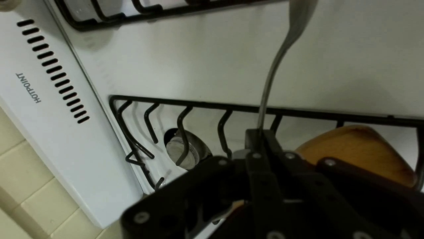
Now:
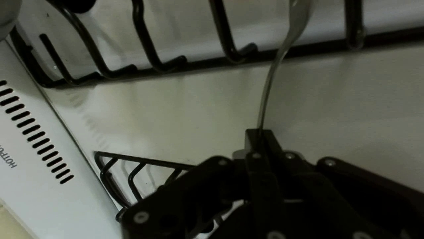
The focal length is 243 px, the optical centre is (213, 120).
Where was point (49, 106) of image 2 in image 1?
[69, 48]
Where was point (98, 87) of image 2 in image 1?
[122, 27]
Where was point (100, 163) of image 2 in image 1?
[113, 107]
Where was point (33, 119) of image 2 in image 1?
[56, 60]
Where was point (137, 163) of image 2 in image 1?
[151, 104]
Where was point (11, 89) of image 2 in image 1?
[37, 29]
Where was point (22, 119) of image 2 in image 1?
[47, 58]
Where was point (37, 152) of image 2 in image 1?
[59, 91]
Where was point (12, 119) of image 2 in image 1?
[37, 57]
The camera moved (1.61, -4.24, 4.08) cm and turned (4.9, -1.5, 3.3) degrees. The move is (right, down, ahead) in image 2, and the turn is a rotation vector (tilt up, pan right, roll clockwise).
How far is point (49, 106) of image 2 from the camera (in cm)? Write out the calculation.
In image 1: (69, 48)
Lens distortion: small
Without the rotation = (69, 48) rotated by (-4.9, 1.5, -3.3) degrees = (77, 79)
Disparity in x = 77 - 49 = 28 px
Pixels from centre = 77 - 213 = -136 px
Depth = (focal length * move right - pixels from centre * move ahead) / disparity = (243 * 1.61 - (-136) * 4.08) / 28 = (391.23 - (-554.88)) / 28 = 946.11 / 28 = 33.8 cm
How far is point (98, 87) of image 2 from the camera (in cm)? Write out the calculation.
In image 1: (122, 27)
Lens distortion: small
Without the rotation = (122, 27) rotated by (-4.9, 1.5, -3.3) degrees = (127, 56)
Disparity in y = 56 - 87 = -31 px
Pixels from centre = 56 - 120 = -64 px
Depth = (focal length * move down - pixels from centre * move ahead) / disparity = (243 * (-4.24) - (-64) * 4.08) / (-31) = (-1030.32 - (-261.12)) / (-31) = -769.2 / (-31) = 24.8 cm
